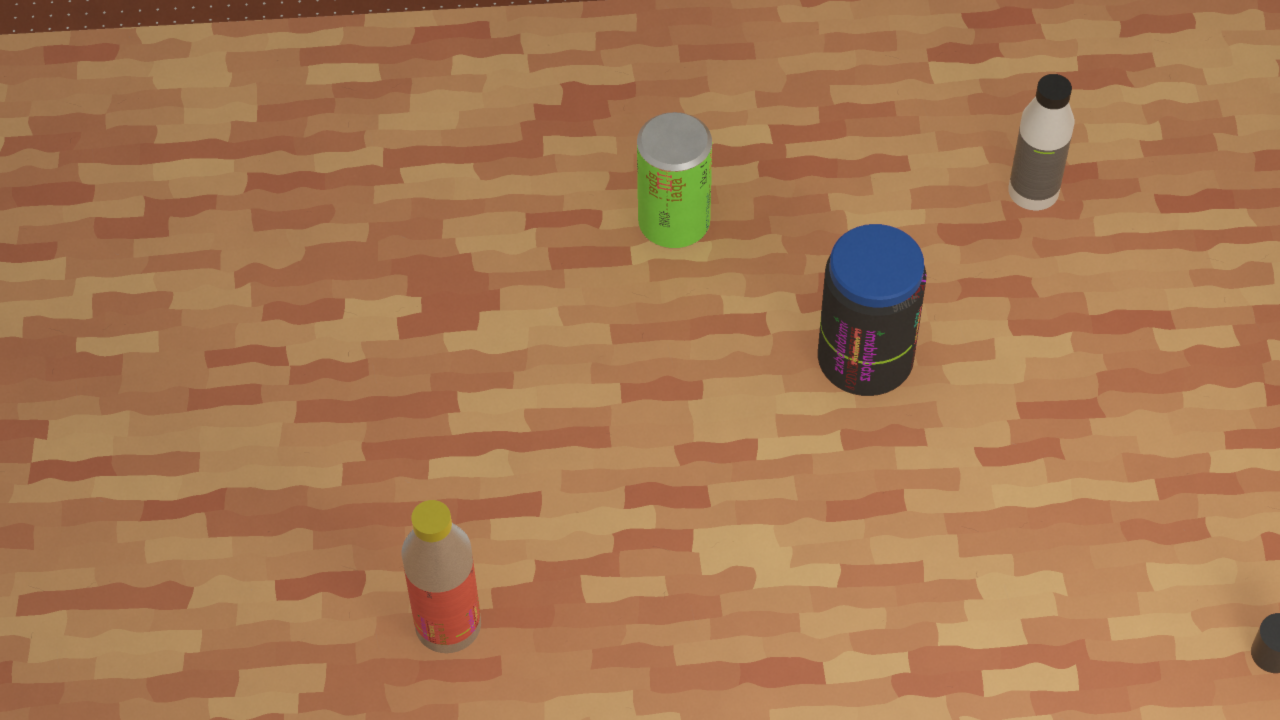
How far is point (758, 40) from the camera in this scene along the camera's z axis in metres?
2.368

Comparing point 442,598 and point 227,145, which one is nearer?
point 442,598

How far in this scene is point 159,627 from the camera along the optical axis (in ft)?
6.628

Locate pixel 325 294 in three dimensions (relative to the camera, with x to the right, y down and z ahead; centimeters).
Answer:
(-28.3, -5.9, 220.5)

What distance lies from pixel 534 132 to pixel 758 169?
0.214 metres

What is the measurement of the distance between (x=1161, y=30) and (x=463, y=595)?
0.925 m

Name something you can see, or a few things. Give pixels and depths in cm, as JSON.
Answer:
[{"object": "jar", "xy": [871, 309], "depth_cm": 203.0}, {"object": "bottle", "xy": [1042, 145], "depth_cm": 217.3}]

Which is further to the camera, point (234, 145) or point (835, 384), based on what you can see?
point (234, 145)

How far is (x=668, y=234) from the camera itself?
2208 millimetres

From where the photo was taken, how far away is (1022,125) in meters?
2.178

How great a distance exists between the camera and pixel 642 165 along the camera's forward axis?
2149 mm

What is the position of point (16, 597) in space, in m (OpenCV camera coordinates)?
(-0.518, 0.197, 2.037)

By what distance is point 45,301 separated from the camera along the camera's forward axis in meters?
2.204

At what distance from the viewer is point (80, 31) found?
2.382 meters

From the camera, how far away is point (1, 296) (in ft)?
7.242

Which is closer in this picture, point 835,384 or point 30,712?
point 30,712

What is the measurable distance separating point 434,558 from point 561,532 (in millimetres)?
199

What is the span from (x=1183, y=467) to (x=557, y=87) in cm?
69.1
